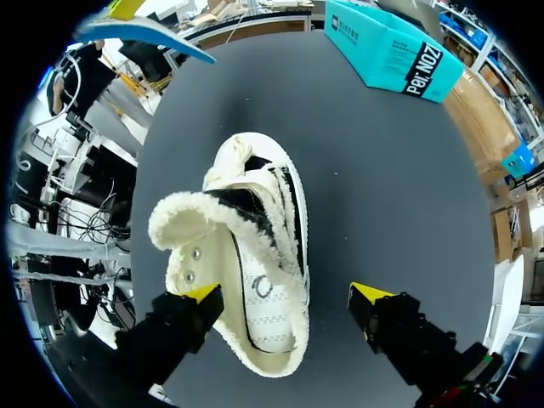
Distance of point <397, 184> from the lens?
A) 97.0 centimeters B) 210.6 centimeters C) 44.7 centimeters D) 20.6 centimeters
D) 20.6 centimeters
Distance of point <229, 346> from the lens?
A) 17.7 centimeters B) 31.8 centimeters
A) 17.7 centimeters
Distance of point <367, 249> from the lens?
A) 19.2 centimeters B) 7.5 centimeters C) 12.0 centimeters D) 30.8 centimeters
A) 19.2 centimeters
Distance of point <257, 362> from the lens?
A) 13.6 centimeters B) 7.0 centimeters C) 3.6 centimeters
A) 13.6 centimeters
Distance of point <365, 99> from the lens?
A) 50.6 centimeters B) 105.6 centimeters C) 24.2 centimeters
C) 24.2 centimeters
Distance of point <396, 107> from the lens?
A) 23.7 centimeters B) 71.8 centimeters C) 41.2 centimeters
A) 23.7 centimeters
